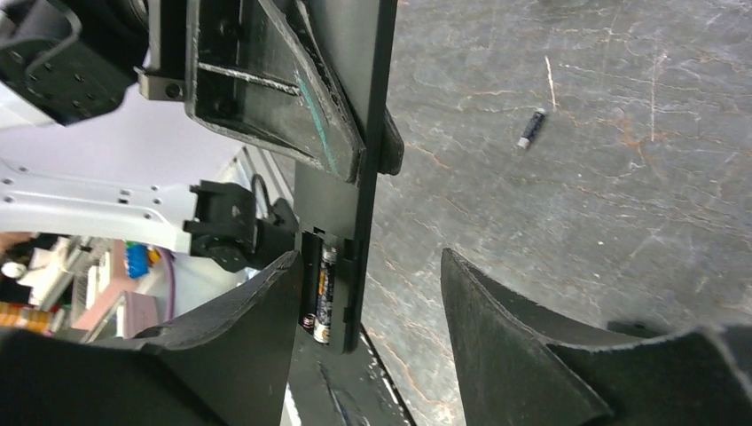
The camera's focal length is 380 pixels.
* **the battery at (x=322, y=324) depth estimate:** 16.2 centimeters
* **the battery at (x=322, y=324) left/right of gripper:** left
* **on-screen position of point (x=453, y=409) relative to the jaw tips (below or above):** below
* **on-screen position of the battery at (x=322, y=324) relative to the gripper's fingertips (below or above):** below
